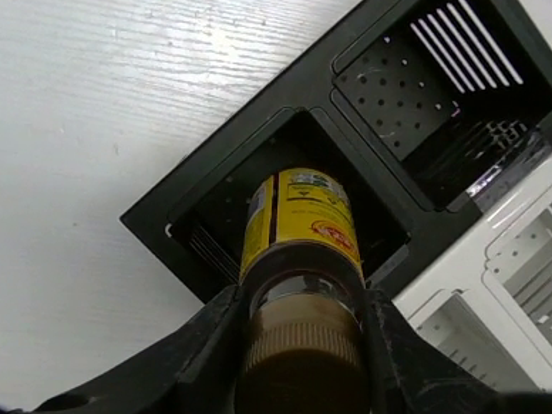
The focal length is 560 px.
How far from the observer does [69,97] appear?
1.141ft

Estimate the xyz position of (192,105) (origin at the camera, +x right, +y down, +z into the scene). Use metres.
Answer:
(-0.051, -0.062, 0.356)

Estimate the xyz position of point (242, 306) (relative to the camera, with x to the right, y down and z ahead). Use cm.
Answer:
(-0.8, 2.4, 13.3)

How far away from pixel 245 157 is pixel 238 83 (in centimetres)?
13.7

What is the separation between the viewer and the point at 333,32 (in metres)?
0.230

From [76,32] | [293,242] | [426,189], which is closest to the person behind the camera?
[293,242]

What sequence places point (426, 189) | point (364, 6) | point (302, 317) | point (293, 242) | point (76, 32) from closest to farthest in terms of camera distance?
point (302, 317) → point (293, 242) → point (364, 6) → point (426, 189) → point (76, 32)

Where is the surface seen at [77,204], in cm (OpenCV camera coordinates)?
(-12.1, -0.1, 35.6)

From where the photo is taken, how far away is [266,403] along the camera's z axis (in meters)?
0.118

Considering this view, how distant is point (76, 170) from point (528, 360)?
0.916 feet

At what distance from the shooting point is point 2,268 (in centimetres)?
35.6

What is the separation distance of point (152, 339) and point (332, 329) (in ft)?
0.891

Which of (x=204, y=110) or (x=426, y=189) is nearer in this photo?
(x=426, y=189)

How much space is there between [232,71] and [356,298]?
0.788 feet

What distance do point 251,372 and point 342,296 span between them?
0.035 meters

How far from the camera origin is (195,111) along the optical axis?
1.169ft

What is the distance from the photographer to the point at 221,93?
35.6 cm

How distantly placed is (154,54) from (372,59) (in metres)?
0.132

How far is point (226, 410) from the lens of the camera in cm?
11.2

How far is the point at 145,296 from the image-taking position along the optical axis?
367 mm

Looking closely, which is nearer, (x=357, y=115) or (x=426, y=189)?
(x=357, y=115)

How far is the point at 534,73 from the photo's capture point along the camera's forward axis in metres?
0.246

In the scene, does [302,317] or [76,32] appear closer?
[302,317]
